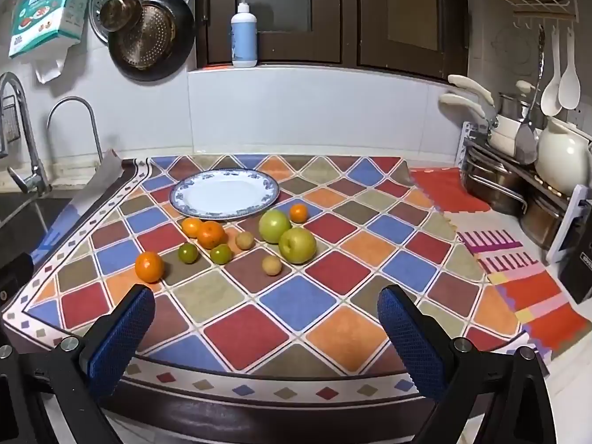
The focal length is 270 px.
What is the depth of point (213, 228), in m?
0.387
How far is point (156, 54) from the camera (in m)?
0.502
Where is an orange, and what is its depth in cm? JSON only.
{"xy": [148, 264], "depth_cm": 32.1}
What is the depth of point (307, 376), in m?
0.218
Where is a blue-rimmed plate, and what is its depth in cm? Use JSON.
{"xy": [226, 193], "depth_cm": 54.7}
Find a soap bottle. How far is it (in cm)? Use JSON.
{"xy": [243, 24], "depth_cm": 50.7}
